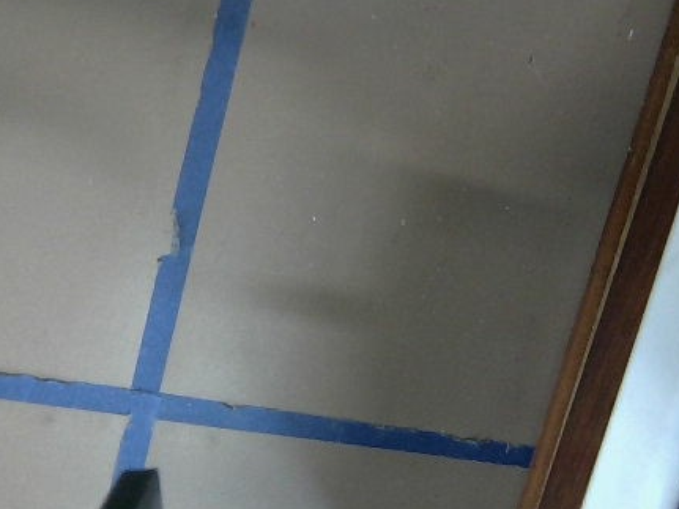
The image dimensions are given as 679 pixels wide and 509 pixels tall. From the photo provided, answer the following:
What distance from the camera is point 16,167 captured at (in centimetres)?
23.1

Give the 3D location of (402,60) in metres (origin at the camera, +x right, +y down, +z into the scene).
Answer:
(0.022, -0.069, 0.254)

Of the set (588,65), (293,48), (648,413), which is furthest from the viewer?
(588,65)

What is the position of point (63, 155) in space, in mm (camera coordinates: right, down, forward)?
(-89, -32, 234)

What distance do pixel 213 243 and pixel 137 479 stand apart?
123mm

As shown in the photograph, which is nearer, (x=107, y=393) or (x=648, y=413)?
(x=648, y=413)

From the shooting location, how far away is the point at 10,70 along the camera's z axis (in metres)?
0.223

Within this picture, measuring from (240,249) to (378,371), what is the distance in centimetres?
7.3

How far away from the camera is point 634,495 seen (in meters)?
0.137

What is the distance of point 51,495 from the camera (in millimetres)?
263

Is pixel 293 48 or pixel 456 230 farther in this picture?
pixel 456 230

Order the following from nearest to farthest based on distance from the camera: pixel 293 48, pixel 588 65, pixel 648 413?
pixel 648 413 → pixel 293 48 → pixel 588 65

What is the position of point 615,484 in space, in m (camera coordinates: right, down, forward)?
(0.053, 0.044, 0.143)

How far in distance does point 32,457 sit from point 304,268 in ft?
0.378

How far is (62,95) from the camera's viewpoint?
0.229 m

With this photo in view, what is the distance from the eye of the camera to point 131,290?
25.1 cm

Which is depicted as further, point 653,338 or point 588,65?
point 588,65

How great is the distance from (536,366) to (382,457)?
0.073m

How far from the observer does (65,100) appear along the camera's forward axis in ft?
0.752

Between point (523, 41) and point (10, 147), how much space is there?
182 millimetres

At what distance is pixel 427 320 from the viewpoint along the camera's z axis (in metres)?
0.284

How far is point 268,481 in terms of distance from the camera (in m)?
0.284

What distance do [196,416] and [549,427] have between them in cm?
14.2
